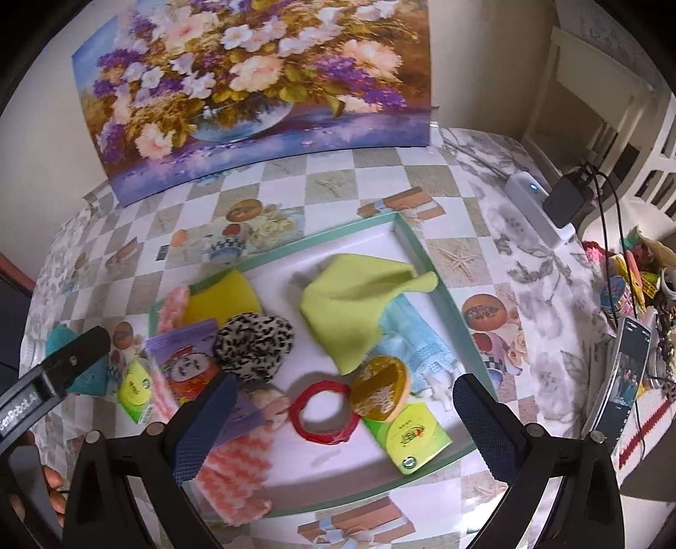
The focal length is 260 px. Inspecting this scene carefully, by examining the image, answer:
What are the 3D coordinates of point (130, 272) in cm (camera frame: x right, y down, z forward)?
(-32.1, -3.8, 29.4)

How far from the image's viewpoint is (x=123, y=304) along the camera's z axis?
273mm

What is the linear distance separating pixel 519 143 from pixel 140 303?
0.690 meters

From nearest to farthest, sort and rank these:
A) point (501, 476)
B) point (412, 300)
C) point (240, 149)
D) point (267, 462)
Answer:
point (501, 476) → point (267, 462) → point (412, 300) → point (240, 149)

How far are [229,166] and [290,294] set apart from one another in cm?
26.0

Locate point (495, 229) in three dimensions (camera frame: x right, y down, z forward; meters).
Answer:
(0.186, -0.082, 0.269)

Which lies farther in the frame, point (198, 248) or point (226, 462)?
point (198, 248)

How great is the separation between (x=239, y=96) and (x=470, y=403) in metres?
0.416

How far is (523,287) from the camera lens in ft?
0.776

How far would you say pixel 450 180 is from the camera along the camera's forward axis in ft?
0.983

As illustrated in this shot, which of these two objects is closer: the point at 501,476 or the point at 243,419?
the point at 501,476

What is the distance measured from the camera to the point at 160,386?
0.571 feet

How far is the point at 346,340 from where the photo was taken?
0.610 ft

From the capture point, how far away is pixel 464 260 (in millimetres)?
255

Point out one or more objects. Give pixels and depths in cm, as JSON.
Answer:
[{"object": "tray", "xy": [366, 479], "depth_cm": 17.9}]

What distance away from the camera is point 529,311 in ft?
0.740

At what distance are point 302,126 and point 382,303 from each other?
0.291 metres

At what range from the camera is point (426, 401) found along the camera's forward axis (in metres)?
0.182
